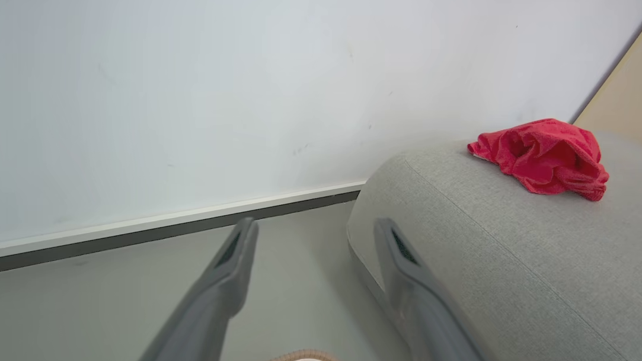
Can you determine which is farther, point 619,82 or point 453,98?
point 619,82

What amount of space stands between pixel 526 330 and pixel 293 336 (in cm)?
38.6

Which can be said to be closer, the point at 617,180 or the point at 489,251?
the point at 489,251

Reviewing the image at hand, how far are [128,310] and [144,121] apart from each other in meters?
0.353

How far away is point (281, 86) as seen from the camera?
590 mm

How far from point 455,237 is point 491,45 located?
655 millimetres

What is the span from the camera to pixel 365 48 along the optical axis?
0.634 metres

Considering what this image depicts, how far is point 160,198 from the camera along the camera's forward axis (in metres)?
0.597

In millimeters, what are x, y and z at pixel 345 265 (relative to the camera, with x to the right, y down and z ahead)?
(62, 216, 718)

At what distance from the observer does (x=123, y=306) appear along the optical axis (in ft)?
1.669

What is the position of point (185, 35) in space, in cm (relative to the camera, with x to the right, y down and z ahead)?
(-21.2, -22.6, 45.6)

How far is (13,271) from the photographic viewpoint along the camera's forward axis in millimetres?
504

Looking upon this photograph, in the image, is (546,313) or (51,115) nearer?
(546,313)

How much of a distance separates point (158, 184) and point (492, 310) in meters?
0.619

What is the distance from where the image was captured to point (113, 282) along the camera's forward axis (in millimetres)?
541

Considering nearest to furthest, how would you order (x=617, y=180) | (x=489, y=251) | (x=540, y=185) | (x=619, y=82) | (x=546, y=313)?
(x=546, y=313) → (x=489, y=251) → (x=540, y=185) → (x=617, y=180) → (x=619, y=82)

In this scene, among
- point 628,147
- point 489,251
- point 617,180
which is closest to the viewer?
point 489,251

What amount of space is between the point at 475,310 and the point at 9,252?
80.3 centimetres

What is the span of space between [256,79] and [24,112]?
1.189ft

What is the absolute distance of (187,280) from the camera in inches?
23.06

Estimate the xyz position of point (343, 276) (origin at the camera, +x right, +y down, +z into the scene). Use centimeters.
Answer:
(5.5, 23.4, 68.8)

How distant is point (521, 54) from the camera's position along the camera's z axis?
0.910m

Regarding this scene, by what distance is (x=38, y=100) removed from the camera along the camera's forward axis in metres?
0.403
